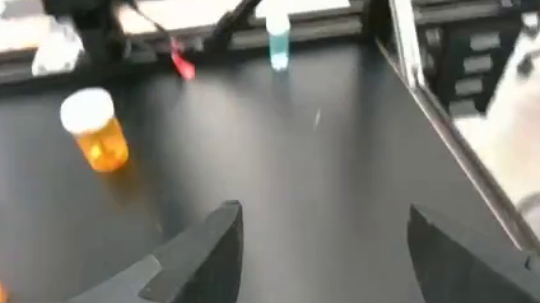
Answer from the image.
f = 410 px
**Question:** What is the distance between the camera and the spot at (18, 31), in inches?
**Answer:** approx. 22.7 inches

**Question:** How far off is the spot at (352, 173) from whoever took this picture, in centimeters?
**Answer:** approx. 40.2 centimeters

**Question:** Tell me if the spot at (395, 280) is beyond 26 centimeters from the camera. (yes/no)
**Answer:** yes

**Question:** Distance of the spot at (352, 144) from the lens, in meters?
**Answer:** approx. 0.429 meters

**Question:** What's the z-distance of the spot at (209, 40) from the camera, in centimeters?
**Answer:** approx. 52.0 centimeters

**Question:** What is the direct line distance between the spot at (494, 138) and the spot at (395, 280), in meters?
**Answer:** approx. 1.494 meters

